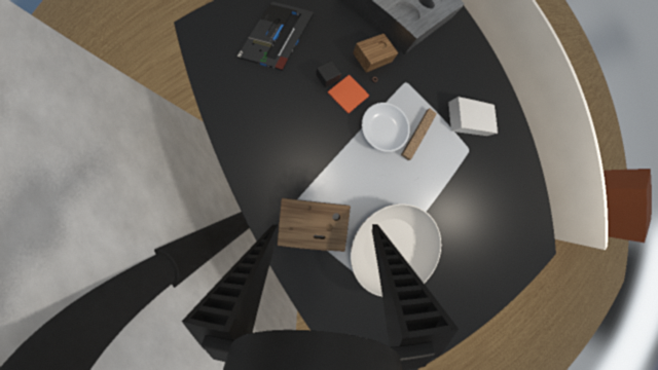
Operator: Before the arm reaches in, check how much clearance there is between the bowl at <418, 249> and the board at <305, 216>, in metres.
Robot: 0.016 metres
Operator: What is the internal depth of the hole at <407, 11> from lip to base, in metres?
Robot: 0.008 metres
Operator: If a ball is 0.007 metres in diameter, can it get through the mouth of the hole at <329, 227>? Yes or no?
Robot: Yes
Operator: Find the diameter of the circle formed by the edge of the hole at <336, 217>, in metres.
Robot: 0.014 metres
